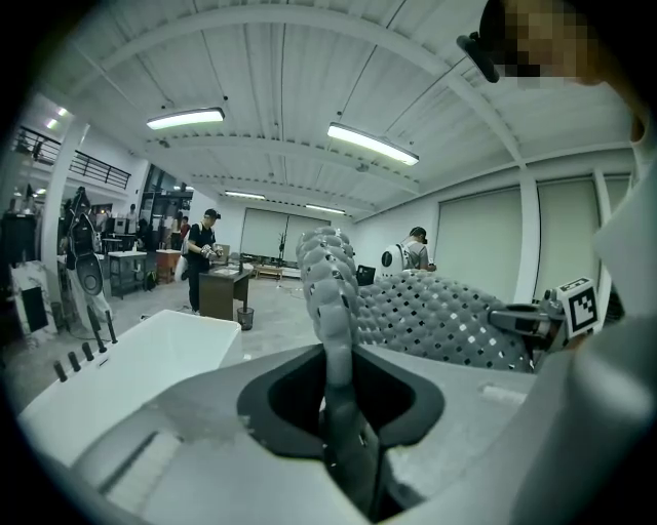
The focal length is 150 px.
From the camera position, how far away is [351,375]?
88 mm

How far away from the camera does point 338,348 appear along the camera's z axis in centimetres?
9.1

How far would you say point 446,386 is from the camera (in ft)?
0.154

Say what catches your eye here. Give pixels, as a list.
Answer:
- tub (123, 359)
- mat (333, 296)

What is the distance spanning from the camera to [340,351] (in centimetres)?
9.0

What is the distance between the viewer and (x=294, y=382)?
68mm
